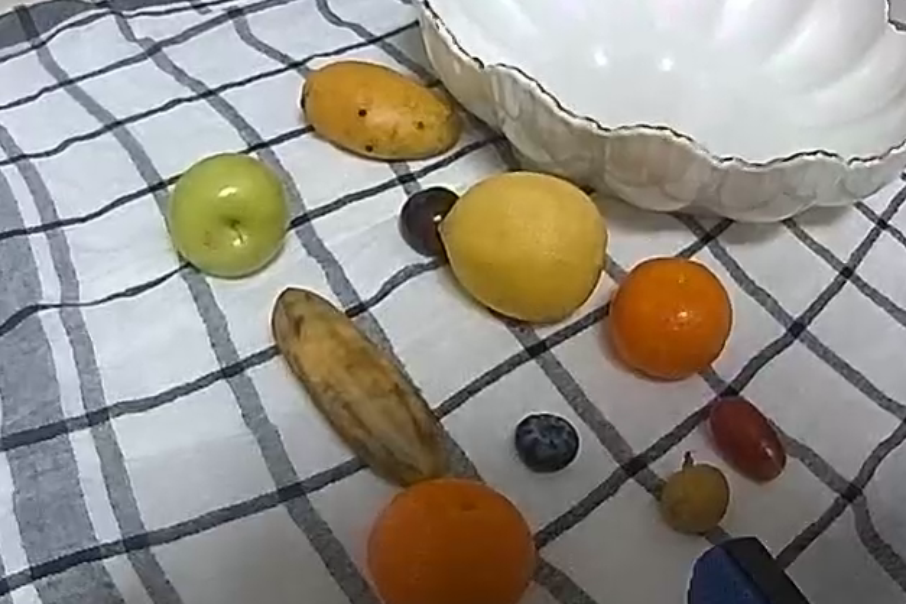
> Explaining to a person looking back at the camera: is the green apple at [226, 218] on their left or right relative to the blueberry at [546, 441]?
right
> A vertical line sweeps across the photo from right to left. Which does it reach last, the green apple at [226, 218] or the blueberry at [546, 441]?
the green apple
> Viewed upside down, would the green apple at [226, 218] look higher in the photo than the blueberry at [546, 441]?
no
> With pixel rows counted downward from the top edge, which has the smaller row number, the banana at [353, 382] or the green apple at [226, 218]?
the green apple
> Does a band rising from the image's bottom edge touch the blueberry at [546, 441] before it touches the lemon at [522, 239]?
yes
